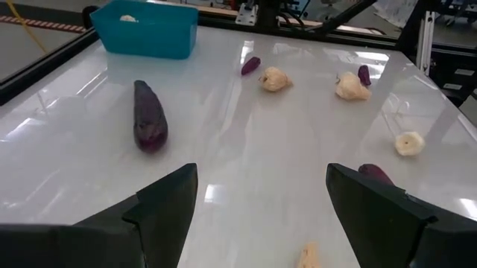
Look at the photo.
In a mirror-image copy of this picture, where would the beige garlic bulb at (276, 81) be relative to the eggplant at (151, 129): left or right? Format: JSON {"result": "left"}
With y growing downward, would a filter keeping objects whose y is greater than the y of the eggplant keep the beige garlic bulb? Format: JSON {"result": "no"}
If a tape measure were stretched from the eggplant to the beige garlic bulb, which way would it unroll in the image, right or left? Format: JSON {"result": "right"}
